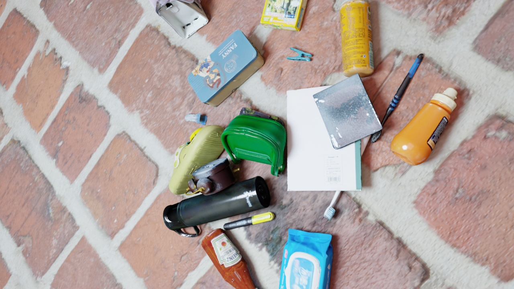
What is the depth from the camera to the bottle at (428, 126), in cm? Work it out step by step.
Opposite edges: (456, 90), (396, 155)
True span parallel to the image plane ~ 15.6 cm
Span in the image = sqrt((456 - 396)**2 + (155 - 90)**2) = 88 px
Focal length ~ 370 px
Distance from the camera = focal length * true span / span in the image = 370 * 15.6 / 88 = 65.6 cm
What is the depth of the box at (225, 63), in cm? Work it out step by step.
Opposite edges: (196, 94), (252, 44)
True span parallel to the image plane ~ 17.1 cm
Span in the image = sqrt((252 - 196)**2 + (94 - 44)**2) = 75 px
Distance from the camera = focal length * true span / span in the image = 370 * 17.1 / 75 = 84.4 cm
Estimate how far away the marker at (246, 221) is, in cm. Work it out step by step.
Opposite edges: (223, 227), (275, 215)
True span parallel to the image plane ~ 11.5 cm
Span in the image = sqrt((275 - 223)**2 + (227 - 215)**2) = 53 px
Distance from the camera = focal length * true span / span in the image = 370 * 11.5 / 53 = 80.3 cm
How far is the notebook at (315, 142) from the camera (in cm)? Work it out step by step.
Opposite edges: (325, 85), (325, 190)
True span parallel to the image plane ~ 20.7 cm
Span in the image = 190 - 85 = 105 px
Distance from the camera = focal length * true span / span in the image = 370 * 20.7 / 105 = 72.9 cm
